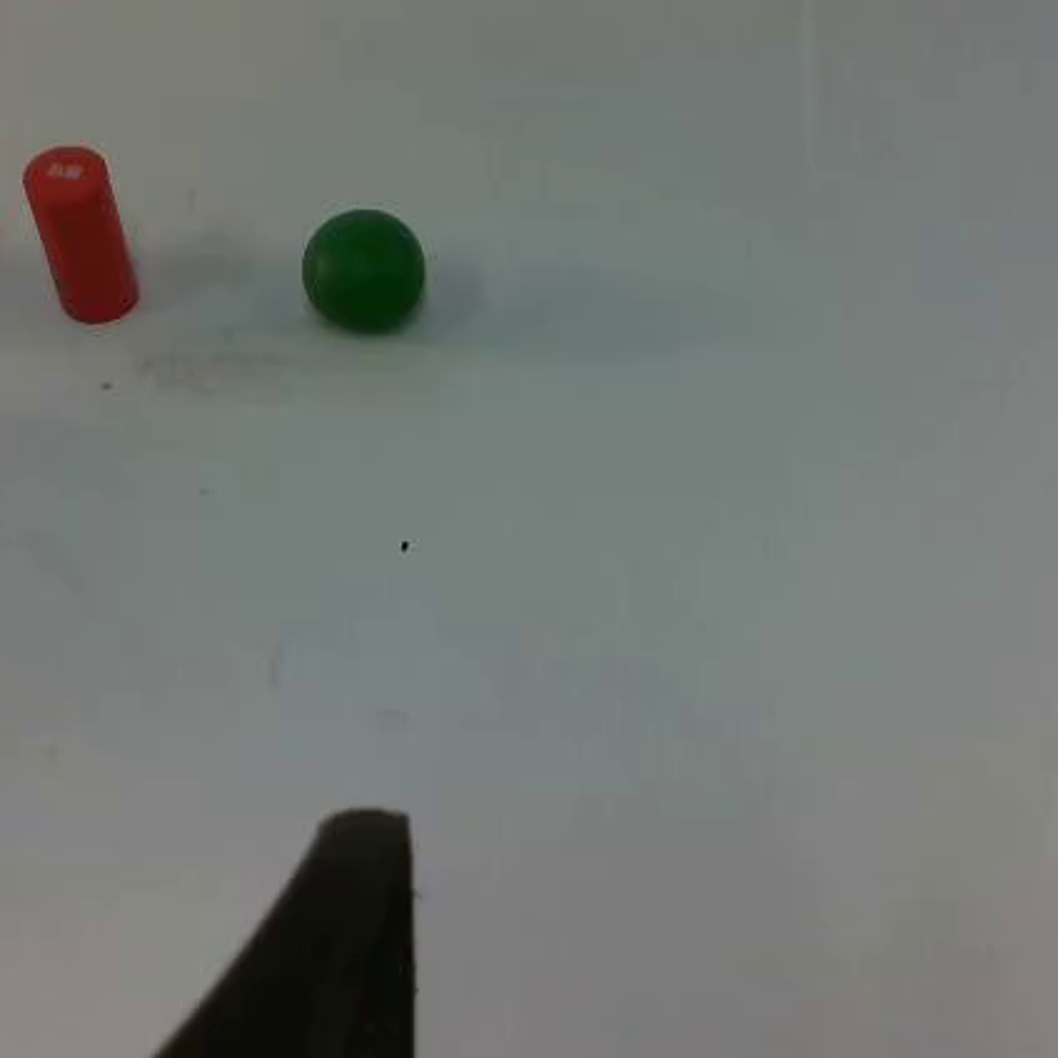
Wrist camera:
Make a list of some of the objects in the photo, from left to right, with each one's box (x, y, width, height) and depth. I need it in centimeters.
- red cylinder: [22, 147, 115, 177], 51.8 cm
- green ball: [302, 210, 122, 124], 53.1 cm

